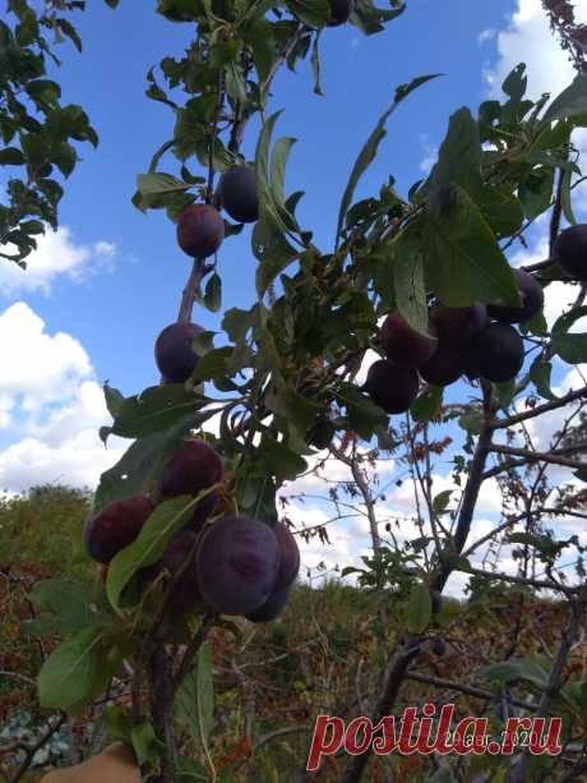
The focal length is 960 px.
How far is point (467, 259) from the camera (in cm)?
37.0
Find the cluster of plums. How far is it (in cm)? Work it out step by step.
Location: (200, 546)
Opposite edges: (116, 502), (290, 592)
Span in pixels = sqrt((290 - 116)**2 + (592 - 502)**2) = 196 px
Physical span ~ 8.7 cm
Distance = focal length * physical span / span in pixels = 960 * 8.7 / 196 = 42.6 cm
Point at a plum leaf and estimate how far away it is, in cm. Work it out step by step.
Location: (147, 546)
Opposite edges: (107, 595), (188, 496)
Span in pixels = sqrt((188 - 107)**2 + (595 - 496)**2) = 128 px
Physical span ~ 5.3 cm
Distance = focal length * physical span / span in pixels = 960 * 5.3 / 128 = 39.8 cm
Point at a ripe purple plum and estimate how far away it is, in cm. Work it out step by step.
Location: (237, 565)
Opposite edges: (230, 613), (244, 516)
Span in pixels = sqrt((244 - 230)**2 + (613 - 516)**2) = 98 px
Physical span ~ 4.1 cm
Distance = focal length * physical span / span in pixels = 960 * 4.1 / 98 = 40.2 cm
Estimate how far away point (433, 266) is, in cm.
38.4
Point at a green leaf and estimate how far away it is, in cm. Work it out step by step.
Location: (373, 148)
Opposite edges: (334, 245), (417, 77)
Span in pixels = sqrt((417 - 334)**2 + (245 - 77)**2) = 187 px
Physical span ~ 7.9 cm
Distance = focal length * physical span / span in pixels = 960 * 7.9 / 187 = 40.6 cm
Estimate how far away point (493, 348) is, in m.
0.476
